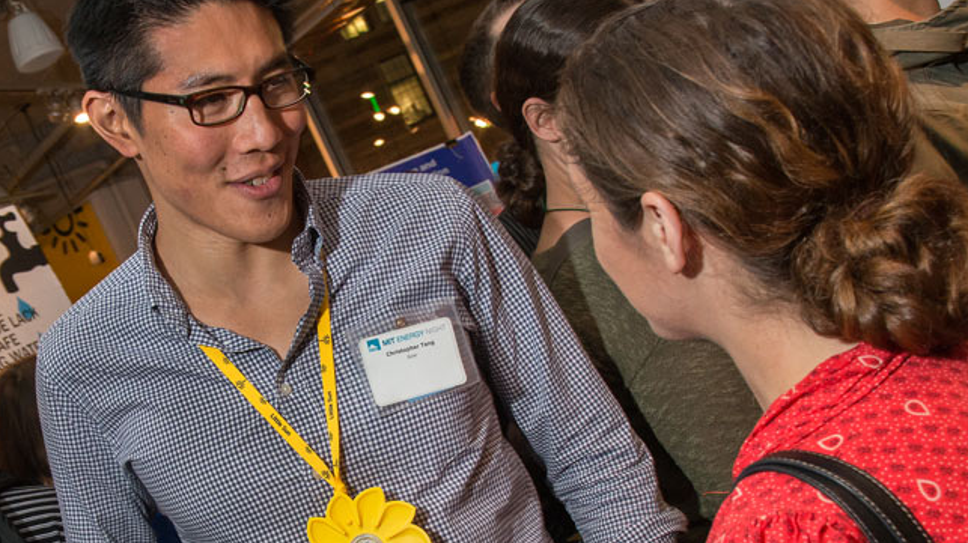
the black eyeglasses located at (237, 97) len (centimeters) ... 16
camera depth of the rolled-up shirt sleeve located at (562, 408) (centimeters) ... 106
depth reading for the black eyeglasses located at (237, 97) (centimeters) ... 105
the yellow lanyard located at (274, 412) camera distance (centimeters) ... 103
